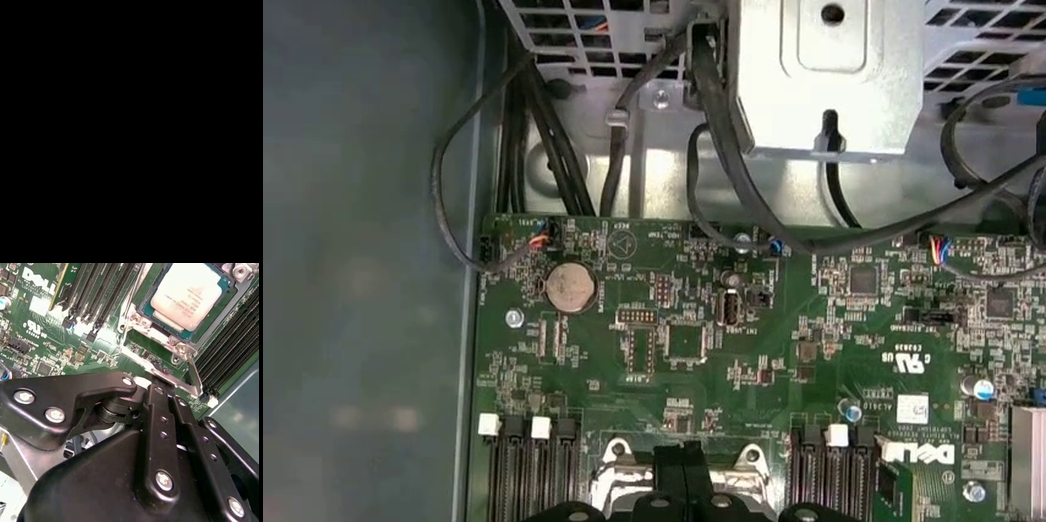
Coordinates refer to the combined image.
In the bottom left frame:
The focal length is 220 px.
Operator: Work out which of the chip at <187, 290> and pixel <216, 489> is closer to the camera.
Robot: pixel <216, 489>
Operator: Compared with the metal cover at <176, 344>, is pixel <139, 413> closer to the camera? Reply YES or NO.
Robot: YES.
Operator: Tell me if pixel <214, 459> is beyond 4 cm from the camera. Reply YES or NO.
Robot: YES.
